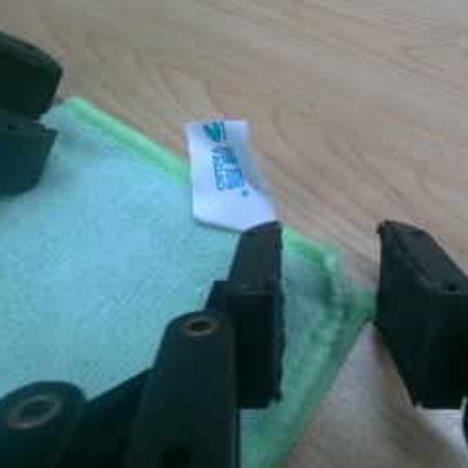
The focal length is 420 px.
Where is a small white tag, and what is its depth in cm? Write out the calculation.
Pixel: (231, 194)
Endpoints: (192, 178), (260, 171)
Size in pixels = sqrt((260 - 192)^2 + (178 - 171)^2) = 68 px
Physical size ≈ 1.8 cm
Depth = focal length * physical size / size in pixels = 420 * 1.8 / 68 = 11.1 cm
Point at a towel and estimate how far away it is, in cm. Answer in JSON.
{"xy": [41, 277], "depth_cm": 9.8}
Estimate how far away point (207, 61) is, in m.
0.161
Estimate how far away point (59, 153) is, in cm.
12.6
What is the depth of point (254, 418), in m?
0.082
